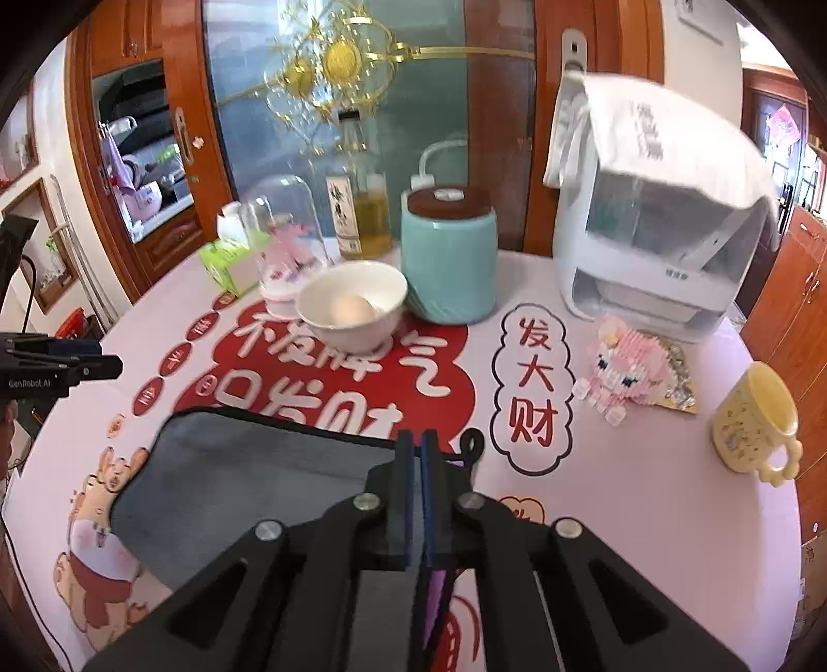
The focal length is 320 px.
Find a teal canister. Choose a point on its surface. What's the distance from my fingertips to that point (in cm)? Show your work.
Where the fingertips would meet: pixel (417, 442), depth: about 12.9 cm
Teal canister: pixel (449, 225), depth: about 27.4 cm
Ahead = object depth - fingertip depth = 27.4 - 12.9 = 14.5 cm
Right of the fingertips: about 3.1 cm
Down from the fingertips: about -15.7 cm
Total distance = sqrt(ahead^2 + right^2 + down^2) = sqrt(14.5^2 + 3.1^2 + (-15.7)^2) = 21.6 cm
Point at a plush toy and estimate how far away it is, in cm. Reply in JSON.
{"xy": [633, 369], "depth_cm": 22.0}
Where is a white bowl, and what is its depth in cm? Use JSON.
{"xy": [374, 280], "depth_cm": 34.3}
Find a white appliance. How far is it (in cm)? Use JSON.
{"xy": [659, 255], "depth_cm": 25.1}
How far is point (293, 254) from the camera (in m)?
0.360
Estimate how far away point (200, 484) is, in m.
0.222
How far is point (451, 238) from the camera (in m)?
0.280
